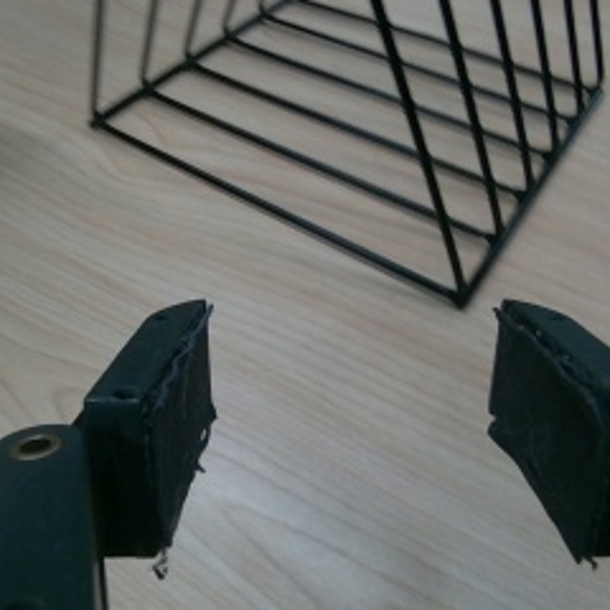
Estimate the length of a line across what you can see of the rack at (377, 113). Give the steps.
Actual size: about 18.3 cm
Opposite edges: (148, 153), (562, 153)
Size in pixels = 562 - 148 = 414 px
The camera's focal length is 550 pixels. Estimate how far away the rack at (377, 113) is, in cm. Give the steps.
Depth = focal length * actual size / size in pixels = 550 * 18.3 / 414 = 24.3 cm
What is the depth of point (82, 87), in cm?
28.1
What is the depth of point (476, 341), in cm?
18.6
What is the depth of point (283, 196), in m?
0.230
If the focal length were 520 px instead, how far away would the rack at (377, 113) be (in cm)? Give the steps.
Depth = focal length * actual size / size in pixels = 520 * 18.3 / 414 = 23.0 cm
